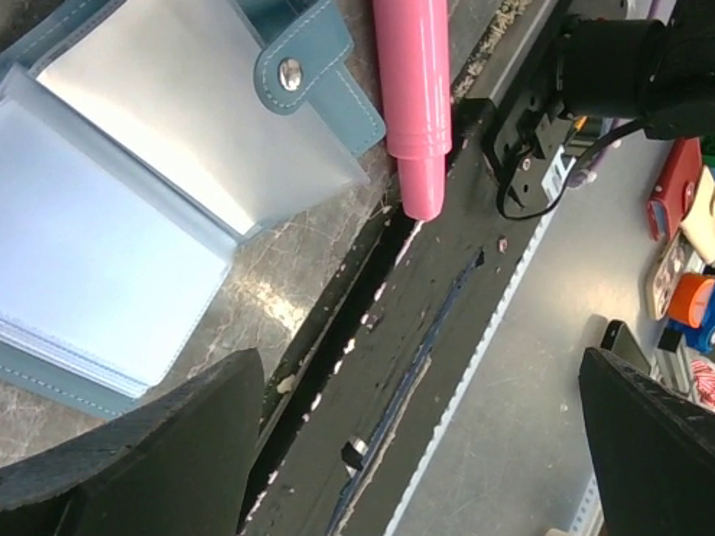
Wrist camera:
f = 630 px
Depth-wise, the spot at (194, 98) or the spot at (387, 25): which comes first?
the spot at (194, 98)

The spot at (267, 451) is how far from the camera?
31.4 cm

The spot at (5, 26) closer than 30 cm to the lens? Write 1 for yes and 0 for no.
1

